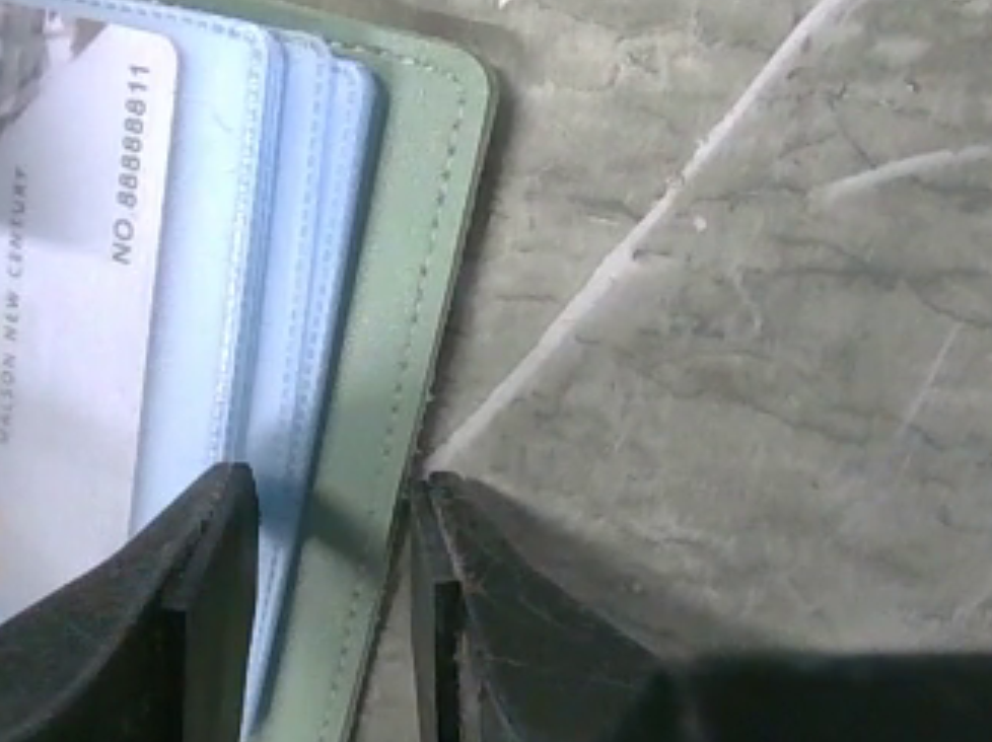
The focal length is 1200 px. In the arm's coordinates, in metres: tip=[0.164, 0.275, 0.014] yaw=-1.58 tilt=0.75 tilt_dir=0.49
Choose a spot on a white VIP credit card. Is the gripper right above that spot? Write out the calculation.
White VIP credit card: pixel (1, 117)
Where the gripper would land: (358, 481)
Offset right in the picture ~ -0.046 m
Offset up in the picture ~ 0.045 m
Picture right, in the arm's axes = (cos(yaw), sin(yaw)) = (cos(-1.58), sin(-1.58)) = (-0.009, -1.000)
Picture up, in the arm's axes = (-sin(yaw), cos(yaw)) = (1.000, -0.009)
Move = offset right * picture right + offset up * picture up = -0.046 * (-0.009, -1.000) + 0.045 * (1.000, -0.009) = (0.045, 0.046) m
Goal = tip + move = (0.164, 0.275) + (0.045, 0.046) = (0.209, 0.321) m
Distance to move = sqrt(0.045**2 + 0.046**2) = 0.064 m
Lined up (within 0.02 m)? 0.064 >= 0.02, so no
